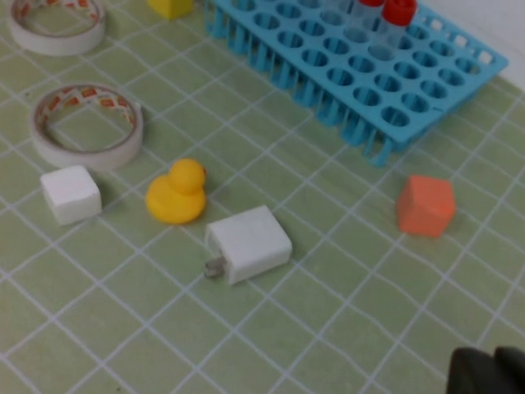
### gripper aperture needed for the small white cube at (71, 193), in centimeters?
3.8

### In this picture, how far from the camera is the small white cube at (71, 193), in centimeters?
42.7

